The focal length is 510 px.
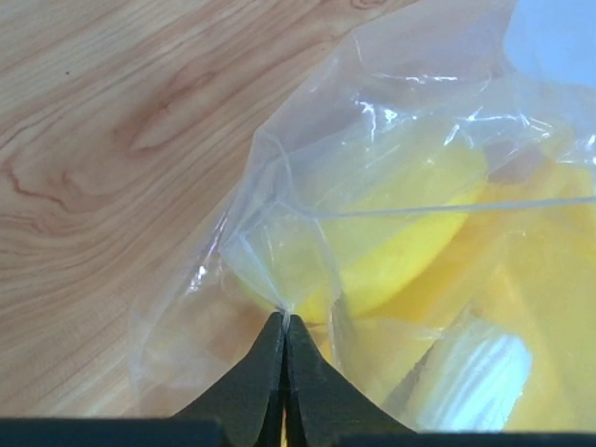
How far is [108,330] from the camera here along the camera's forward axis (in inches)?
7.81

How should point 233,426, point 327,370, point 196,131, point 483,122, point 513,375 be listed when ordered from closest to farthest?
point 233,426 → point 327,370 → point 196,131 → point 513,375 → point 483,122

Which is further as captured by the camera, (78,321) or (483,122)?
(483,122)

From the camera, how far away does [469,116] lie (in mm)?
285

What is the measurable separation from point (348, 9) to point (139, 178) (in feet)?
0.41

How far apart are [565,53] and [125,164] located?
0.905ft

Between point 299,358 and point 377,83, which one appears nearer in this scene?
point 299,358

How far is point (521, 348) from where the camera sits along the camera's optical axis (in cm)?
25.5

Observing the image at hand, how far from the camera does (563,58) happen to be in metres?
0.32

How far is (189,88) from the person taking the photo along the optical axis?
0.21m

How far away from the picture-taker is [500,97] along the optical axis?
29.9 cm

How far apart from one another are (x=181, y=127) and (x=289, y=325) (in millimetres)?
110

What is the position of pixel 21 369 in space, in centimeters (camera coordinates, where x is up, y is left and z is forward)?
(-5.4, 10.2, 18.3)

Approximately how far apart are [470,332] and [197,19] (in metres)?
0.19

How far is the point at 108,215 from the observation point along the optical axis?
19.6 centimetres

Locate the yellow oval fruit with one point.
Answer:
(398, 216)

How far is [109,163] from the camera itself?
0.642 feet

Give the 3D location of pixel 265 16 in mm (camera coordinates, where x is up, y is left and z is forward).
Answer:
(88, 14, 225)
